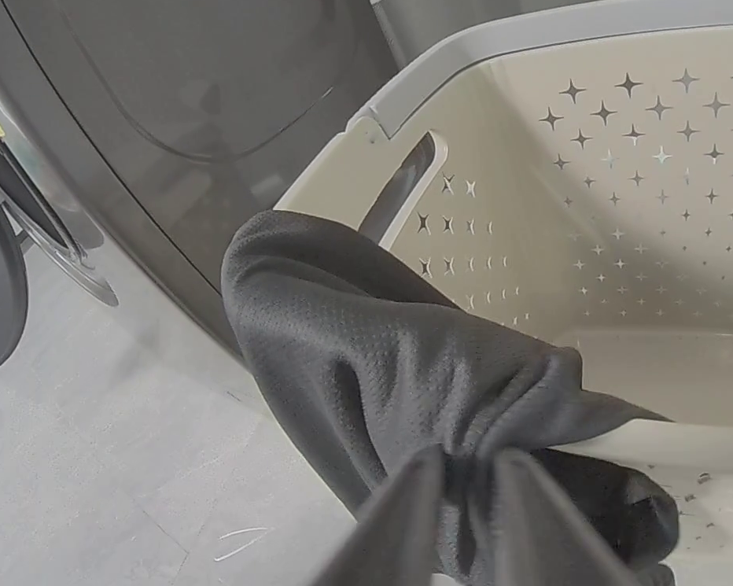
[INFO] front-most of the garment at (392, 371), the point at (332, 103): The garment at (392, 371)
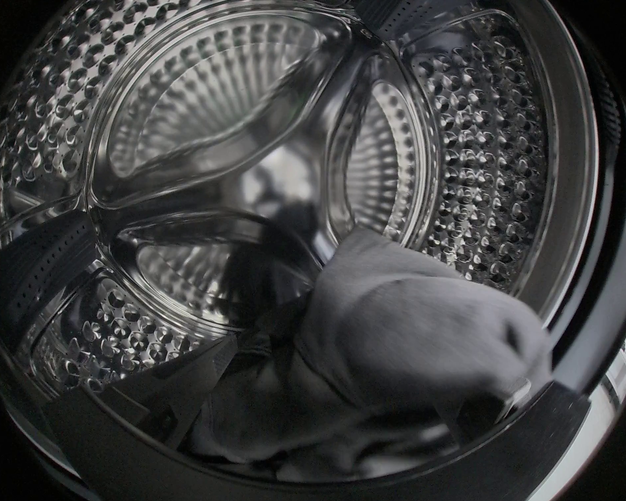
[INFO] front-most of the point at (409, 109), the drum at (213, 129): The drum at (213, 129)
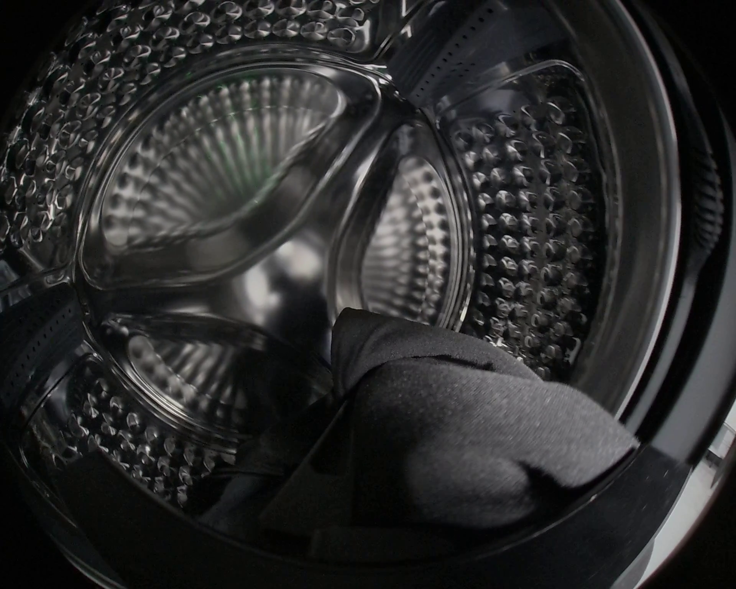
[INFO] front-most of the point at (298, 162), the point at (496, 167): The point at (298, 162)
